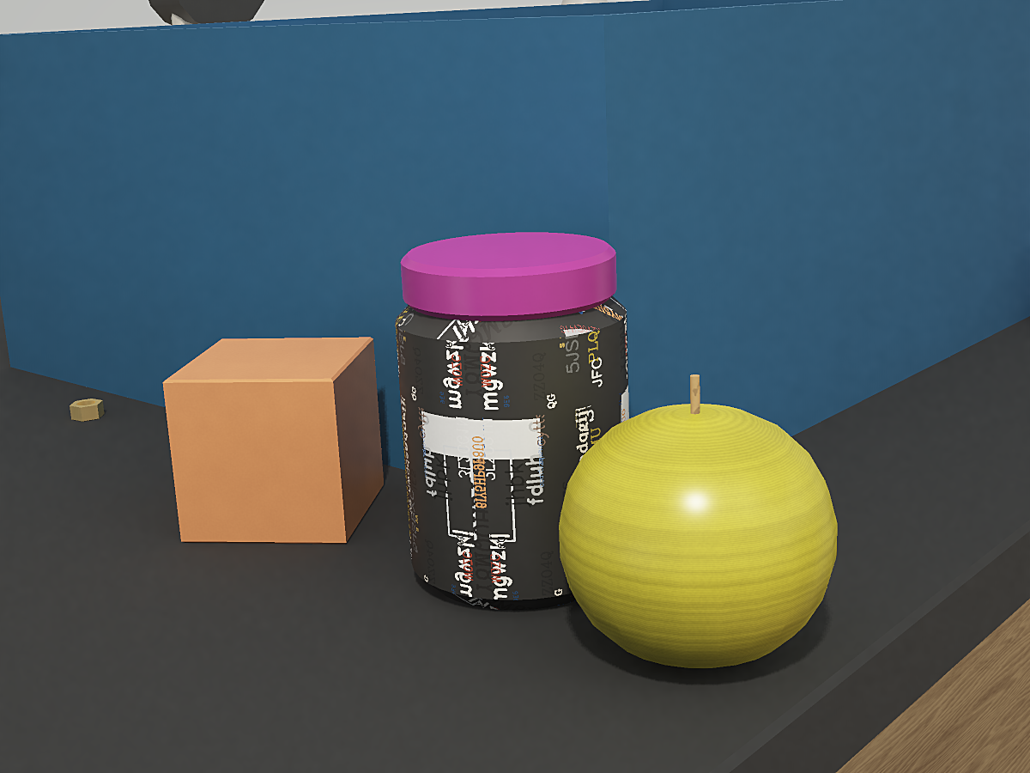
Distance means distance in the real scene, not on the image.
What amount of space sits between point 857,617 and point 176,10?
751 millimetres

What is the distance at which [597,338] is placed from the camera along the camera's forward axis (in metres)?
0.397

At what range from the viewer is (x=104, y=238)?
64.6 cm

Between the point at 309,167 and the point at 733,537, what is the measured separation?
10.64 inches

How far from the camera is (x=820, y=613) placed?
1.325 feet

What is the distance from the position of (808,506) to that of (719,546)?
0.092ft

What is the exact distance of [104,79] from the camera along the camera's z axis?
61.6 cm

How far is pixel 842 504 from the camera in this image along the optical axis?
48.7cm

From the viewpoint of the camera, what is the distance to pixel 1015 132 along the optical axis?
2.276ft

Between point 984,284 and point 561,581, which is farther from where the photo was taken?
point 984,284

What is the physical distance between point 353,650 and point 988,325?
0.435m

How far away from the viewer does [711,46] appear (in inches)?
18.89

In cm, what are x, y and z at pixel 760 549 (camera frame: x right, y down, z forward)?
(6.0, 4.0, 34.1)

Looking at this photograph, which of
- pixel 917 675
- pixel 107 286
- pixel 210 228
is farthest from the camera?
pixel 107 286

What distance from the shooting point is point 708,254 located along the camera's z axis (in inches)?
19.58

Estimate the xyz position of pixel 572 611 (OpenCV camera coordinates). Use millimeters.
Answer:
(17, 67, 413)

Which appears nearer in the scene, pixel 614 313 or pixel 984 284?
pixel 614 313
